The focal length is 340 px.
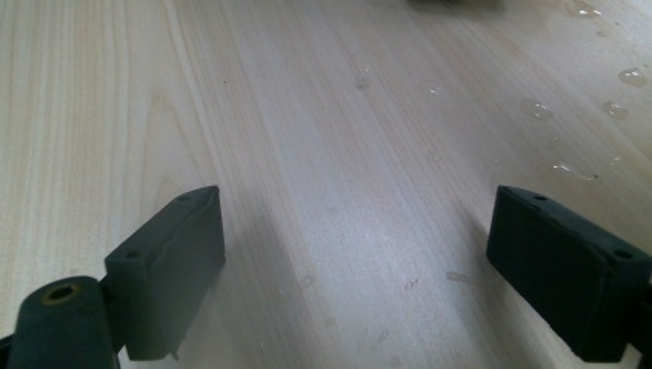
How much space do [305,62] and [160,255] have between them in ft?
0.348

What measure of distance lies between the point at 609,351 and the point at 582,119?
97 millimetres

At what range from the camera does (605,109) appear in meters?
0.128

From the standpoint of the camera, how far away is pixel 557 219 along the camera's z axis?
0.228 feet

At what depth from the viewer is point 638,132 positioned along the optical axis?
0.403 feet

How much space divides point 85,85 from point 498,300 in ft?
0.564

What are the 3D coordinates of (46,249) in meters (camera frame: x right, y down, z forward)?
(-0.087, 0.021, 0.103)

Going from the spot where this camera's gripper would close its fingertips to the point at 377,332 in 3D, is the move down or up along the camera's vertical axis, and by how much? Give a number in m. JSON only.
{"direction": "down", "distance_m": 0.034}

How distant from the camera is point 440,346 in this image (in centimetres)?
9.0

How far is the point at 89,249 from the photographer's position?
103mm

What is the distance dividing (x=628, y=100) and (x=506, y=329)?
0.354ft

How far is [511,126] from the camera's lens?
0.411 feet

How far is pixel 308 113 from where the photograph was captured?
12.9cm

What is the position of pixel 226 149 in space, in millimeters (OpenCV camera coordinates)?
(-36, -12, 121)

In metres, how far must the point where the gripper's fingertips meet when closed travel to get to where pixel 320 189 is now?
0.011

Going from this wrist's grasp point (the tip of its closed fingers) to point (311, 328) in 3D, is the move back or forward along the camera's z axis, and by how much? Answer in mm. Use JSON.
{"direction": "back", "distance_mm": 20}

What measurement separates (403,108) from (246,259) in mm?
80

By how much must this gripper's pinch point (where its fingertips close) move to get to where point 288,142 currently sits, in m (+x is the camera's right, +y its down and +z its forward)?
(-0.022, -0.022, 0.010)

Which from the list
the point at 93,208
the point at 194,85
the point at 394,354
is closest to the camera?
the point at 394,354

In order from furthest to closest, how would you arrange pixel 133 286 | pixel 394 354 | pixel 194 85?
pixel 194 85 → pixel 394 354 → pixel 133 286

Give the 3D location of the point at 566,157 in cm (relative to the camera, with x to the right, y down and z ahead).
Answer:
(8.6, -0.9, 11.8)

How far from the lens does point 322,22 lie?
0.511ft

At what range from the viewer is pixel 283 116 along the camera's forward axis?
0.129 metres

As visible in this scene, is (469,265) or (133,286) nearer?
(133,286)

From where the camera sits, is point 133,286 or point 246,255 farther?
point 246,255

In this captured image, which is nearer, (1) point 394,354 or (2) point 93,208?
(1) point 394,354

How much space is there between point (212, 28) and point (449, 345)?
0.158 metres
